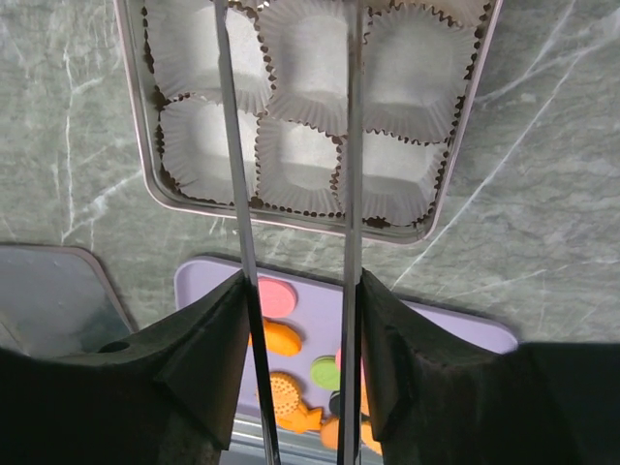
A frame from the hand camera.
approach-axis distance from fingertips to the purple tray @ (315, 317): 8 centimeters.
